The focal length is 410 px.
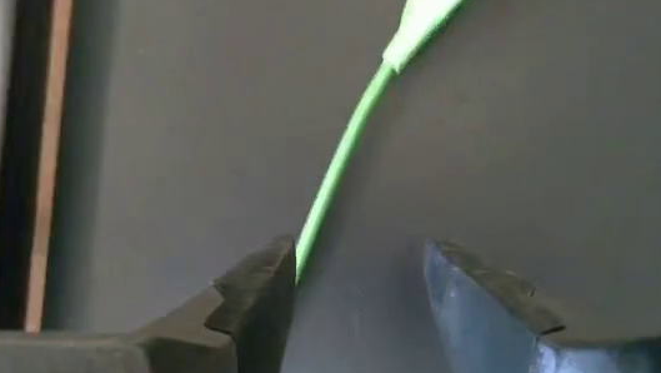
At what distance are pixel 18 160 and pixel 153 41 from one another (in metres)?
0.058

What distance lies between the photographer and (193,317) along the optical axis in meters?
0.062

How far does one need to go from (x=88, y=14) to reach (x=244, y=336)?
0.130 meters

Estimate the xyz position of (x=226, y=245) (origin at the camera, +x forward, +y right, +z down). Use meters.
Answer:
(0.129, -0.033, 0.019)

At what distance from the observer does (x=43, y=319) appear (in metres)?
0.132

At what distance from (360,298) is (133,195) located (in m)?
0.080

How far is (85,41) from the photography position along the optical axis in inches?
5.30

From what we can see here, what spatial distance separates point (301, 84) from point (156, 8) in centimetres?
5.6

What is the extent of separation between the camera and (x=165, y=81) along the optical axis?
13.2 cm

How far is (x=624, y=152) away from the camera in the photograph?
0.122 metres

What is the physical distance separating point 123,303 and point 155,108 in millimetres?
64

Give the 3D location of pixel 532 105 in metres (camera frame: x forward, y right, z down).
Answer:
(0.125, 0.063, -0.025)

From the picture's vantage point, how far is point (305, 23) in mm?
130

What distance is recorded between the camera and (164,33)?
0.133 meters

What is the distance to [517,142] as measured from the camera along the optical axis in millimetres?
125

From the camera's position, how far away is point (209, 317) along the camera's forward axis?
62mm

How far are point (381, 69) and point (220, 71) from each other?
52 mm

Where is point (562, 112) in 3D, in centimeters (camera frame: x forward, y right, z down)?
(12.4, 7.2, -2.3)
